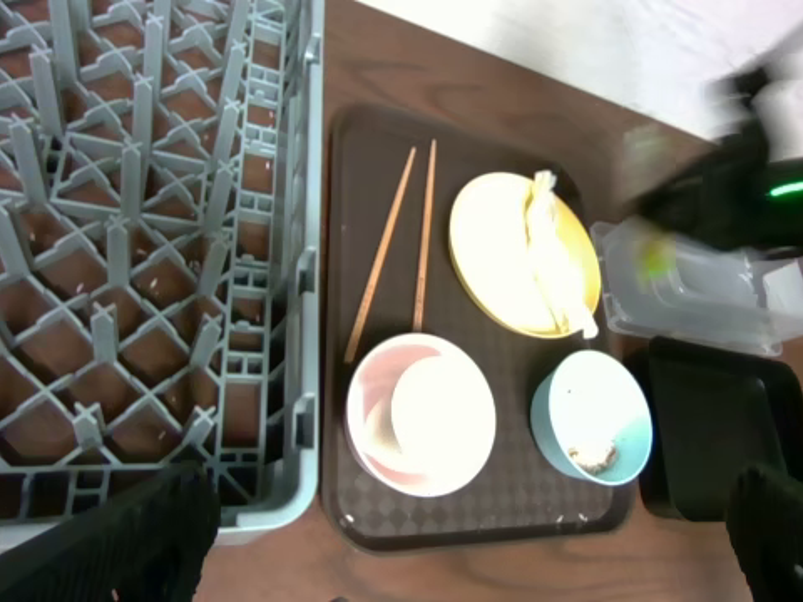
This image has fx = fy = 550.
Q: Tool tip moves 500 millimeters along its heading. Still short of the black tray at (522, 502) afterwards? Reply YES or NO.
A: NO.
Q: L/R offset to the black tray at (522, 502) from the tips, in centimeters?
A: 4.9 to the right
